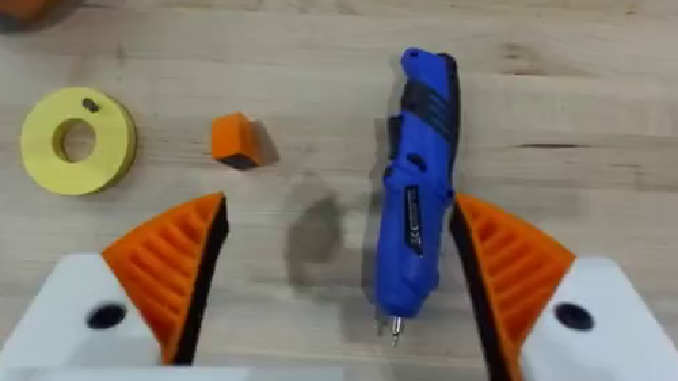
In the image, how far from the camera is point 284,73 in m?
0.42

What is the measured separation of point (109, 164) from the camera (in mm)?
401

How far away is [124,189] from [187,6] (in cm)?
16.8

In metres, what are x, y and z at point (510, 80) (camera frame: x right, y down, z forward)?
(0.147, -0.094, 0.426)

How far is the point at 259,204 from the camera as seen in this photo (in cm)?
41.8

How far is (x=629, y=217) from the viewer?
421mm

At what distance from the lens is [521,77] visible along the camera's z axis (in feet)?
1.40

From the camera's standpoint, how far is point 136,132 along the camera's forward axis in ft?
1.37

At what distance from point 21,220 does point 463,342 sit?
1.265 ft

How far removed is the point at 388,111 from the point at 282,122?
0.298 feet

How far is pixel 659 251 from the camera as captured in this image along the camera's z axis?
1.380 ft

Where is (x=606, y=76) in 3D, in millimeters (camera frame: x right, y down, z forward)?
(229, -98, 427)

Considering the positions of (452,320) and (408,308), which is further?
(452,320)

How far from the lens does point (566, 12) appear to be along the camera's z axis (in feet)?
1.41

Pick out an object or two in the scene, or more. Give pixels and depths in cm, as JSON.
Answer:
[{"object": "tiny dark screw", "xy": [90, 106], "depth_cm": 40.2}, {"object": "blue screwdriver", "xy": [419, 214], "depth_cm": 37.3}]

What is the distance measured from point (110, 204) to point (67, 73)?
0.12m
